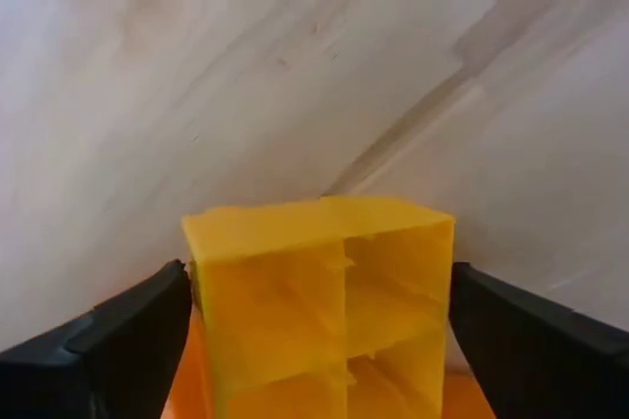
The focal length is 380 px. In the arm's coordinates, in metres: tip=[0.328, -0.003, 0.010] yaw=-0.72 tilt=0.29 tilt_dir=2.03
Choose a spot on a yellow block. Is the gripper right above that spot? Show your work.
Yellow block: pixel (320, 305)
Spot straight below the gripper: (321, 278)
Gap right in the picture: about 0.003 m
Gap up in the picture: about 0.000 m
Picture right, in the arm's axes = (cos(yaw), sin(yaw)) = (cos(-0.72), sin(-0.72)) = (0.752, -0.659)
Picture up, in the arm's axes = (-sin(yaw), cos(yaw)) = (0.659, 0.752)
Move = gap right * picture right + gap up * picture up = 0.003 * (0.752, -0.659) + 0.000 * (0.659, 0.752) = (0.002, -0.002) m
Target = tip + move = (0.328, -0.003) + (0.002, -0.002) = (0.330, -0.005) m
Distance to move = sqrt(0.002^2 + (-0.002)^2) = 0.003 m
Lined up (within 0.02 m)? 0.003 < 0.02, so yes
